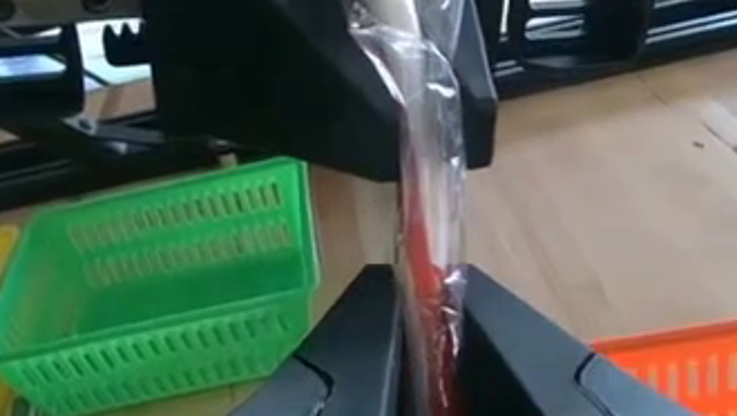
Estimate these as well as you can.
Less than 220 mm between the lens and the spot at column 119, row 126? Yes or no?
no
Where along the depth axis is the spot at column 548, row 211, counting from the camera? No need to be exact.
about 404 mm
Estimate the real-world distance between the spot at column 514, row 370 and the spot at column 729, row 307. No need to be exact.
about 296 mm
Taking the spot at column 729, row 307 as the reference, how far behind it is the spot at column 199, row 182 in depth? No need to be exact.
about 60 mm
In this picture, how far from the camera is the spot at column 246, row 68? No need to be exact.
about 144 mm
